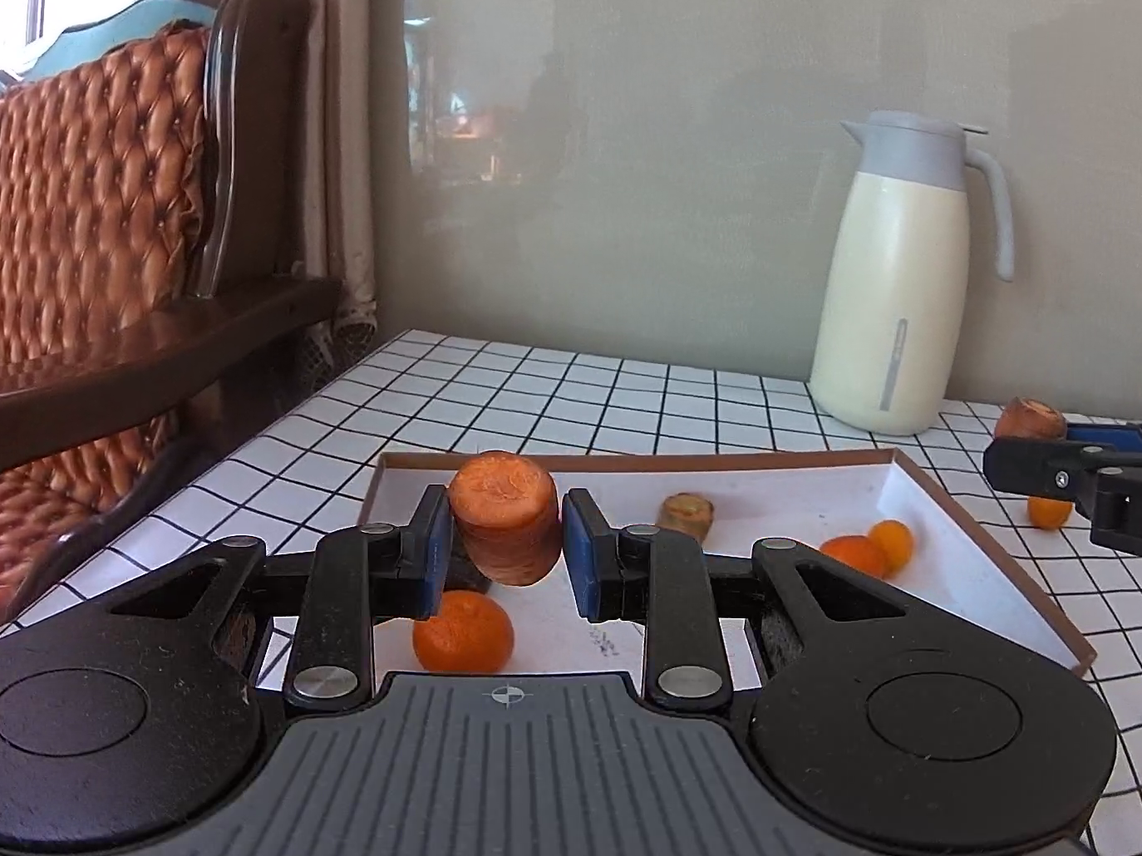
Were the photo reflected across its horizontal midline, where would the cream thermos jug end up, right or left? Answer in JSON. -> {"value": "right"}
Tapping the cream thermos jug on its left side as the camera sees it: will that move the cream thermos jug away from the brownish carrot stub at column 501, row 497? Answer in JSON. -> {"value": "yes"}
Leaving out the nearer of the cream thermos jug and the brownish carrot stub to the camera, is the cream thermos jug the one left? Answer in JSON. -> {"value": "yes"}
Which of the brownish carrot stub or the cream thermos jug could the wrist camera touch with a shorter straight move? Answer in JSON. -> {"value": "the brownish carrot stub"}
